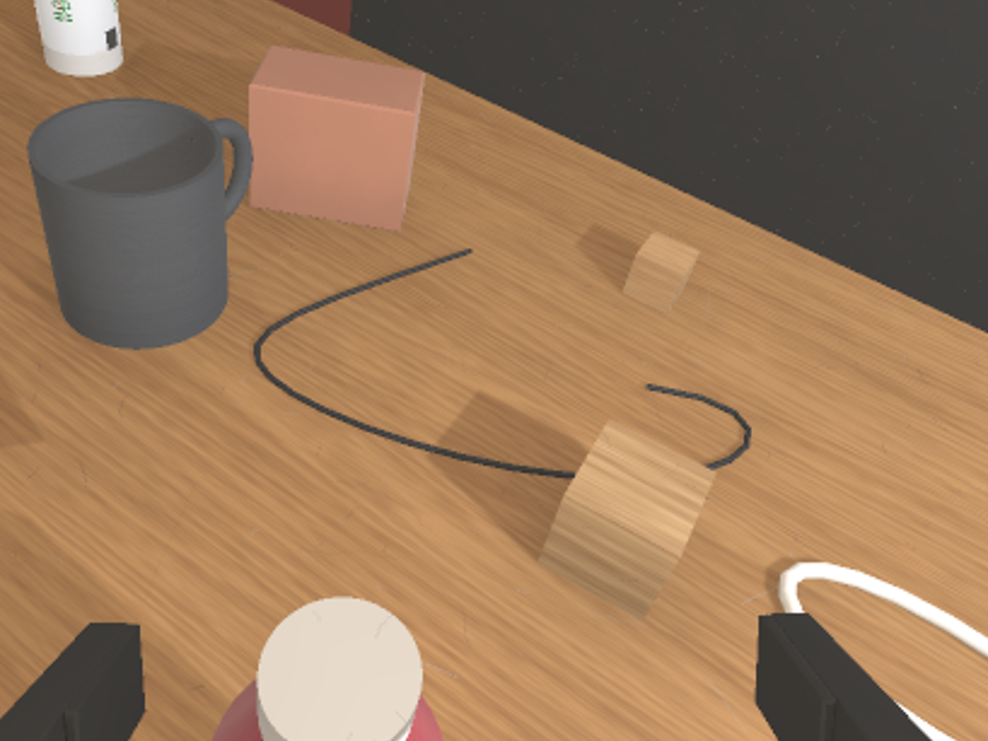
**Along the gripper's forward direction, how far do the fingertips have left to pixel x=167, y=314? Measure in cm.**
Around 25.3 centimetres.

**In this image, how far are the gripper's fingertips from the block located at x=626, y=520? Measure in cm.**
Around 17.7 centimetres.

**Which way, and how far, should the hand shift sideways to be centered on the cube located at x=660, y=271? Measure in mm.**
Right: 117 millimetres.

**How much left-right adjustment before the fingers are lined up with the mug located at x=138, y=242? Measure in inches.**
Left: 5.1 inches.

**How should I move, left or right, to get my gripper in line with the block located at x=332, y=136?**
Left.

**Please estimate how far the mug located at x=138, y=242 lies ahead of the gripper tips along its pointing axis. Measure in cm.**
Around 22.5 centimetres.

